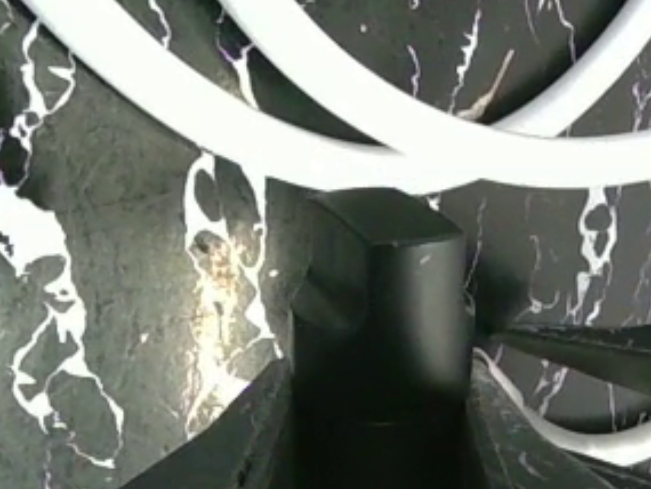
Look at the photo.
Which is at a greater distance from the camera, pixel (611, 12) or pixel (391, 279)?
Pixel (611, 12) is more distant.

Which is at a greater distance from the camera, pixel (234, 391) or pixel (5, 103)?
Pixel (234, 391) is more distant.

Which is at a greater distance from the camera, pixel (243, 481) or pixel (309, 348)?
Pixel (309, 348) is more distant.

